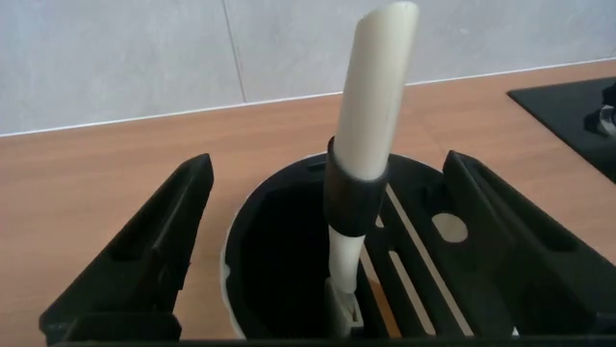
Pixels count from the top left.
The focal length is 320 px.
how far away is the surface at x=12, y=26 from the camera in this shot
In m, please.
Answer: approx. 0.473 m
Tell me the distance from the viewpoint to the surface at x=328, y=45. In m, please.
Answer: approx. 0.568 m
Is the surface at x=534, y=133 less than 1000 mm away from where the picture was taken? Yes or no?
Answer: yes
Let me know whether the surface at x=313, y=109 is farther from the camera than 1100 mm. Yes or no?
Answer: no
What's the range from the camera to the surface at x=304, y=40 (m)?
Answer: approx. 0.555 m
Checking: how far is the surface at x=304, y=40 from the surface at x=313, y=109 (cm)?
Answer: approx. 12.3 cm
